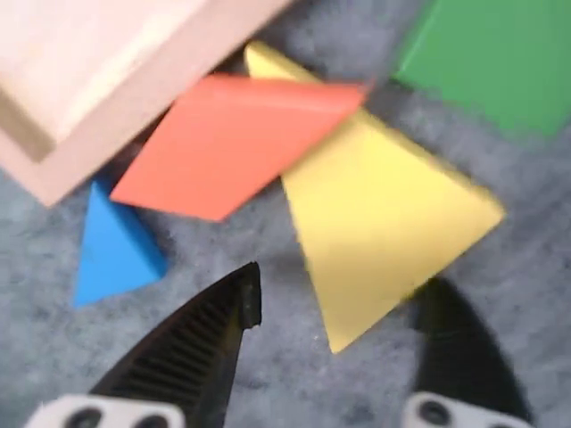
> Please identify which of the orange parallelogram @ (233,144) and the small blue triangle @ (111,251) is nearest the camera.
The orange parallelogram
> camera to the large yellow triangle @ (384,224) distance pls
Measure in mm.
About 104 millimetres
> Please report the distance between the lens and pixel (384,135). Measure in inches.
About 3.7 inches
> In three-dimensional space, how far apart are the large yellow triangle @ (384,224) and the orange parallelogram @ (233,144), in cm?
About 4.3 centimetres
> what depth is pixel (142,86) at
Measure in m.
About 0.095 metres
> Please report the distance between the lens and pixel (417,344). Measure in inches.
About 5.5 inches
